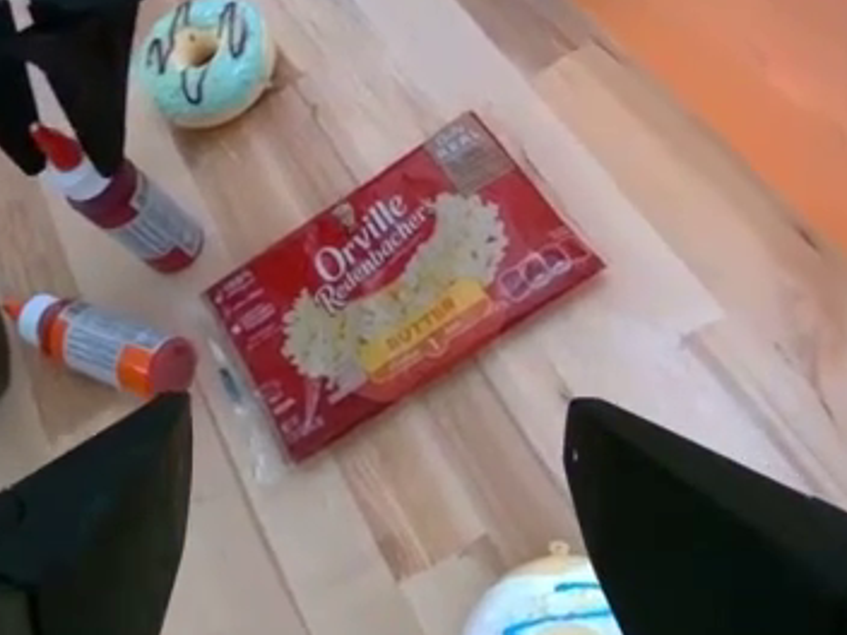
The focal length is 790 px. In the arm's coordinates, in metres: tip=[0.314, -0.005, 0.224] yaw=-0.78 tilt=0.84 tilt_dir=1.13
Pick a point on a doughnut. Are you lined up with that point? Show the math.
Doughnut: at (208, 49)
Spot straight below the gripper: (531, 563)
Gap right in the picture ≈ -0.148 m
Gap up in the picture ≈ 0.282 m
Picture right, in the arm's axes = (cos(yaw), sin(yaw)) = (cos(-0.78), sin(-0.78)) = (0.711, -0.703)
Picture up, in the arm's axes = (-sin(yaw), cos(yaw)) = (0.703, 0.711)
Move = gap right · picture right + gap up · picture up = -0.148 · (0.711, -0.703) + 0.282 · (0.703, 0.711) = (0.093, 0.305) m
Target = tip + move = (0.314, -0.005) + (0.093, 0.305) = (0.407, 0.300) m
Distance to move = √(0.093² + 0.305²) = 0.319 m
Lined up (within 0.02 m)? 0.319 ≥ 0.02, so no
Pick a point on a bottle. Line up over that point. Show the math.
Bottle: at (119, 203)
Spot straight below the gripper: (531, 563)
Gap right in the picture ≈ -0.164 m
Gap up in the picture ≈ 0.159 m
Picture right, in the arm's axes = (cos(yaw), sin(yaw)) = (cos(-0.78), sin(-0.78)) = (0.711, -0.703)
Picture up, in the arm's axes = (-sin(yaw), cos(yaw)) = (0.703, 0.711)
Move = gap right · picture right + gap up · picture up = -0.164 · (0.711, -0.703) + 0.159 · (0.703, 0.711) = (-0.005, 0.228) m
Target = tip + move = (0.314, -0.005) + (-0.005, 0.228) = (0.309, 0.223) m
Distance to move = √((-0.005)² + 0.228²) = 0.228 m
Already lined up (within 0.02 m)? 0.228 ≥ 0.02, so no
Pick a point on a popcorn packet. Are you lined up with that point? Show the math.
Popcorn packet: at (439, 256)
Spot straight below the gripper: (531, 563)
Gap right in the picture ≈ -0.028 m
Gap up in the picture ≈ 0.135 m
Picture right, in the arm's axes = (cos(yaw), sin(yaw)) = (cos(-0.78), sin(-0.78)) = (0.711, -0.703)
Picture up, in the arm's axes = (-sin(yaw), cos(yaw)) = (0.703, 0.711)
Move = gap right · picture right + gap up · picture up = -0.028 · (0.711, -0.703) + 0.135 · (0.703, 0.711) = (0.075, 0.116) m
Target = tip + move = (0.314, -0.005) + (0.075, 0.116) = (0.389, 0.111) m
Distance to move = √(0.075² + 0.116²) = 0.138 m
Lined up (within 0.02 m)? 0.138 ≥ 0.02, so no
